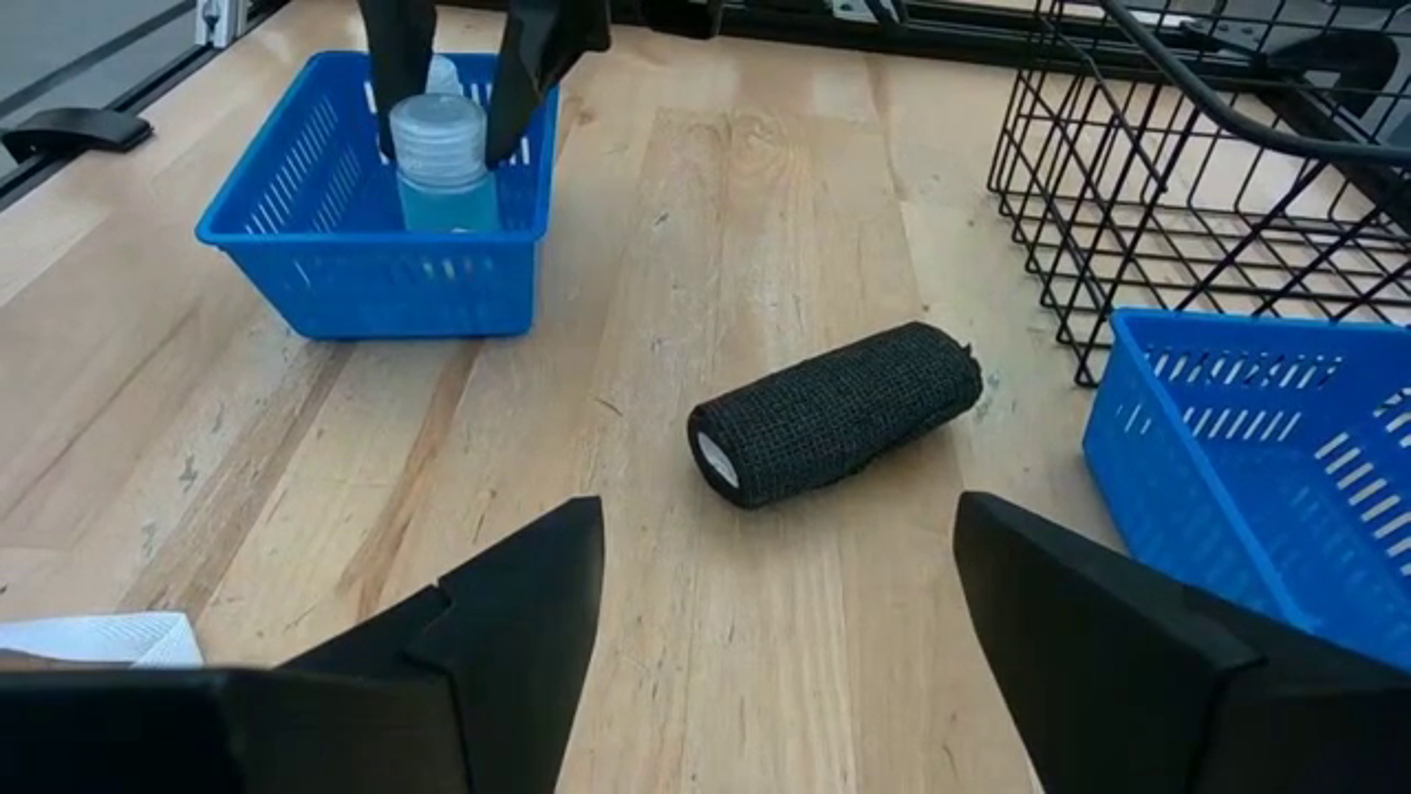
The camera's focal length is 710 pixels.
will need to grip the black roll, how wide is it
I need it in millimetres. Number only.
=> 41
